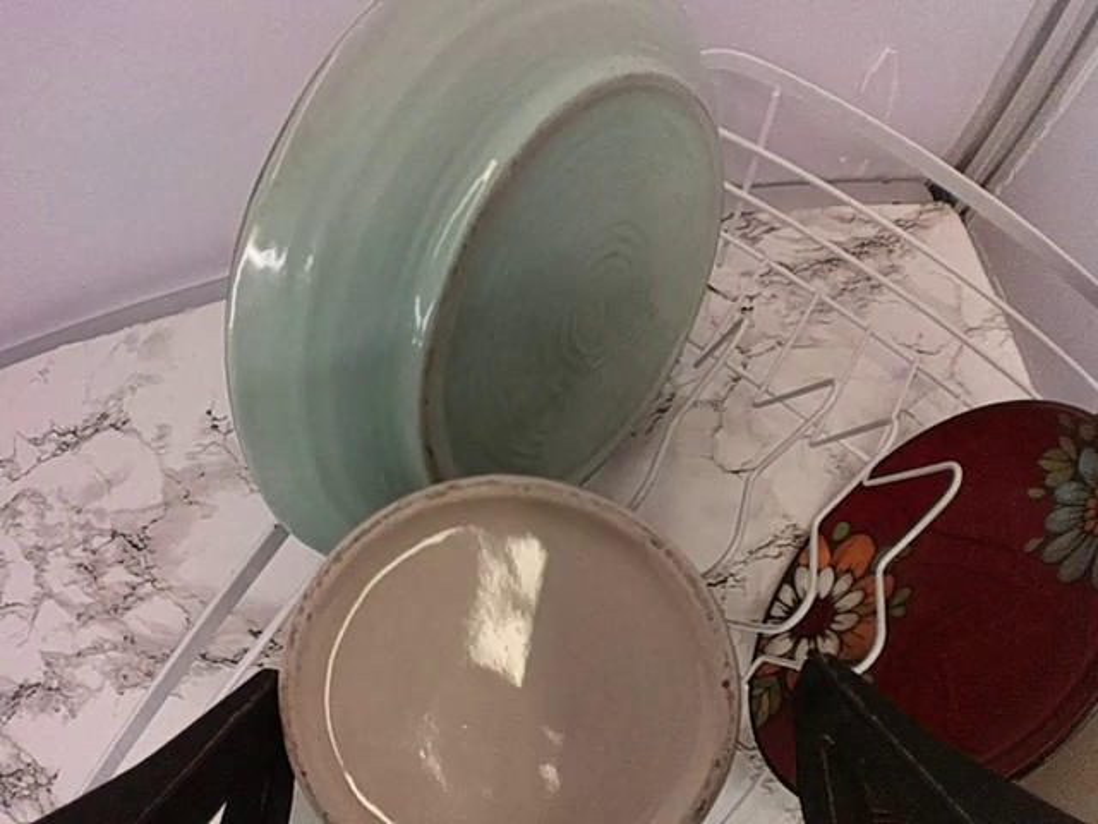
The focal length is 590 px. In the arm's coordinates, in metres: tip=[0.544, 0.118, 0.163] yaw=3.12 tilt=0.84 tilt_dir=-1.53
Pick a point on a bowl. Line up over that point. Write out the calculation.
Bowl: at (508, 653)
Going straight down, the gripper lands at: (541, 707)
Error right in the image ≈ -0.004 m
Error up in the image ≈ 0.010 m
Image right, in the arm's axes = (cos(yaw), sin(yaw)) = (cos(3.12), sin(3.12)) = (-1.000, 0.022)
Image up, in the arm's axes = (-sin(yaw), cos(yaw)) = (-0.022, -1.000)
Move = error right · image right + error up · image up = -0.004 · (-1.000, 0.022) + 0.010 · (-0.022, -1.000) = (0.004, -0.010) m
Target = tip + move = (0.544, 0.118) + (0.004, -0.010) = (0.548, 0.108) m
Length of the move = √(0.004² + (-0.010)²) = 0.011 m
Already lined up (within 0.02 m)? 0.011 < 0.02, so yes
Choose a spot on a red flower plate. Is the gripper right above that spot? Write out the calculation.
Red flower plate: at (989, 660)
Going straight down, the gripper lands at: (541, 707)
Error right in the image ≈ 0.125 m
Error up in the image ≈ -0.008 m, ignoring height (the point only appears above the landing spot because of the viewpoint)
Image right, in the arm's axes = (cos(yaw), sin(yaw)) = (cos(3.12), sin(3.12)) = (-1.000, 0.022)
Image up, in the arm's axes = (-sin(yaw), cos(yaw)) = (-0.022, -1.000)
Move = error right · image right + error up · image up = 0.125 · (-1.000, 0.022) + (-0.008) · (-0.022, -1.000) = (-0.125, 0.011) m
Target = tip + move = (0.544, 0.118) + (-0.125, 0.011) = (0.419, 0.129) m
Length of the move = √((-0.125)² + 0.011²) = 0.125 m
Lined up (within 0.02 m)? 0.125 ≥ 0.02, so no
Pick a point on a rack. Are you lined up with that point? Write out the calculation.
Rack: at (639, 476)
Going straight down, the gripper lands at: (541, 707)
Error right in the image ≈ 0.035 m
Error up in the image ≈ 0.083 m
Image right, in the arm's axes = (cos(yaw), sin(yaw)) = (cos(3.12), sin(3.12)) = (-1.000, 0.022)
Image up, in the arm's axes = (-sin(yaw), cos(yaw)) = (-0.022, -1.000)
Move = error right · image right + error up · image up = 0.035 · (-1.000, 0.022) + 0.083 · (-0.022, -1.000) = (-0.037, -0.082) m
Target = tip + move = (0.544, 0.118) + (-0.037, -0.082) = (0.507, 0.036) m
Length of the move = √((-0.037)² + (-0.082)²) = 0.090 m
Lined up (within 0.02 m)? 0.090 ≥ 0.02, so no
